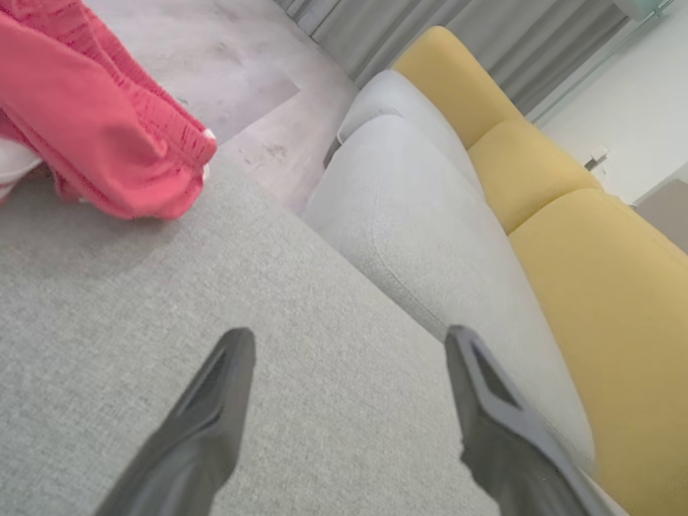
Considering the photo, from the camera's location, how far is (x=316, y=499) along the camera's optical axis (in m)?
0.212

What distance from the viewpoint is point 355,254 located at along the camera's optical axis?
0.651 m

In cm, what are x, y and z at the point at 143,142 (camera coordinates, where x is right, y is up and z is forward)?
(-8.4, 4.8, 21.1)

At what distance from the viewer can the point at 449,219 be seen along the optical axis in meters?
0.923

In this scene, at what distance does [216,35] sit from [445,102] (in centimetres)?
128.3

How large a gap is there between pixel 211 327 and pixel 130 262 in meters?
0.049

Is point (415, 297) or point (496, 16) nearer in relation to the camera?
point (415, 297)

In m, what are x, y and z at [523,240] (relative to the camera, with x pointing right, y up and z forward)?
(0.582, 0.056, 1.584)

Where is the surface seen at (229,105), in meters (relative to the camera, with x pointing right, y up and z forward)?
(-0.352, 0.467, 1.549)

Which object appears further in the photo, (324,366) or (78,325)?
(324,366)

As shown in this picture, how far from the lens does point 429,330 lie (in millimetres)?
652

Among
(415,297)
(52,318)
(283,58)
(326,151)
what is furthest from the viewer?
(283,58)

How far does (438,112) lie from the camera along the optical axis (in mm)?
2450

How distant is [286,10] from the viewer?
334.3cm

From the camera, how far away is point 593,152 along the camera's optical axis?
233.3 centimetres

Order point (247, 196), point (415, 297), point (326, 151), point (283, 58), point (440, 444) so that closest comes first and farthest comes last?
point (440, 444), point (247, 196), point (415, 297), point (326, 151), point (283, 58)

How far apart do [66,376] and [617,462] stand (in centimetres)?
87.5

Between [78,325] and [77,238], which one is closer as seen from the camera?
[78,325]

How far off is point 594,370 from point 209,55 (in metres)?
1.516

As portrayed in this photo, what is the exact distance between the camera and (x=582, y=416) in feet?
2.647

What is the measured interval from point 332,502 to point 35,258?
0.544 ft

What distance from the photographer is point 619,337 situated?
975 mm

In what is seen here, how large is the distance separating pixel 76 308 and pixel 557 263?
1.350 meters
